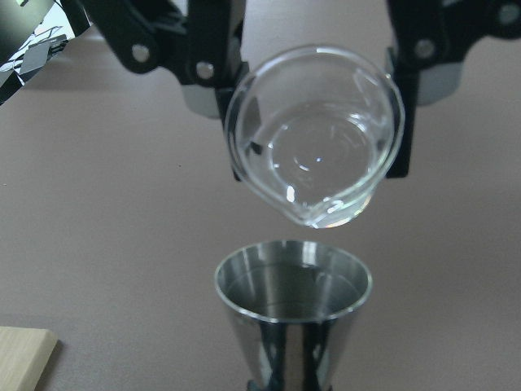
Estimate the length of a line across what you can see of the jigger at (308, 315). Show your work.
True size ≈ 4.6 cm
Opposite edges: (229, 315), (353, 315)
Size in the image = 353 - 229 = 124 px
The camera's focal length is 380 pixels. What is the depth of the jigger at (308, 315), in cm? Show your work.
Distance from the camera = focal length * true size / size in the image = 380 * 4.6 / 124 = 14.1 cm
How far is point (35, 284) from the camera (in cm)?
35.2
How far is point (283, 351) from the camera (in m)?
0.14
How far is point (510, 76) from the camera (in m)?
0.55
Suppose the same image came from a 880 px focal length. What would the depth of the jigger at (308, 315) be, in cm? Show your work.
Distance from the camera = focal length * true size / size in the image = 880 * 4.6 / 124 = 32.6 cm
